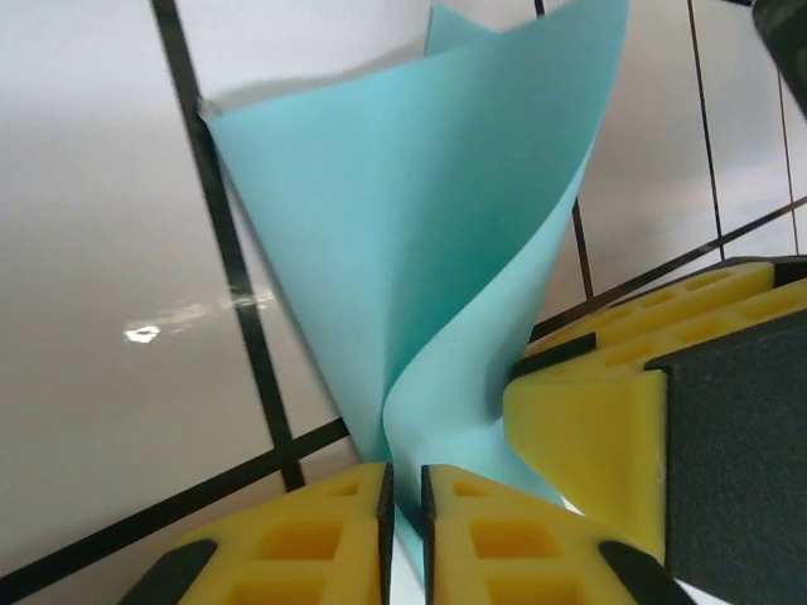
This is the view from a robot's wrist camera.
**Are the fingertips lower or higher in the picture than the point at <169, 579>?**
higher

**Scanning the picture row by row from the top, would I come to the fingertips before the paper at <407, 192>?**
no

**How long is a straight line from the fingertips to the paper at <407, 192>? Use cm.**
around 5.8 cm

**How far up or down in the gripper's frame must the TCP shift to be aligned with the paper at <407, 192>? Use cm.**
4.8 cm up

